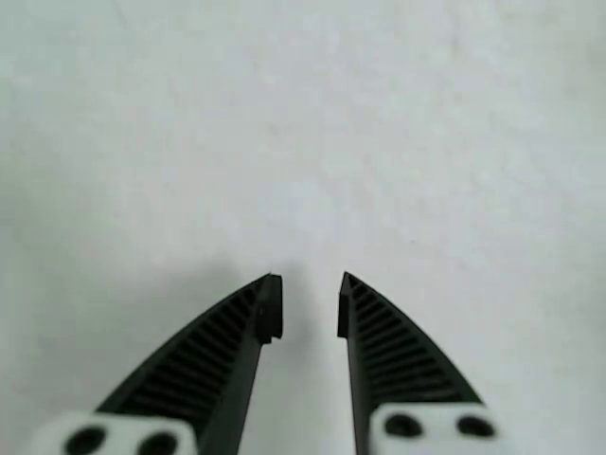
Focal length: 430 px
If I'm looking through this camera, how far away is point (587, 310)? about 16.2 centimetres
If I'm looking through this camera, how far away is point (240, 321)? about 10.9 centimetres
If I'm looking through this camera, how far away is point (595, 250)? about 16.4 centimetres
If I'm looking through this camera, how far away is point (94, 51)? about 18.2 centimetres
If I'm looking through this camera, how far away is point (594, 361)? about 15.9 centimetres
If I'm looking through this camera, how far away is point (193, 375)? about 8.6 centimetres
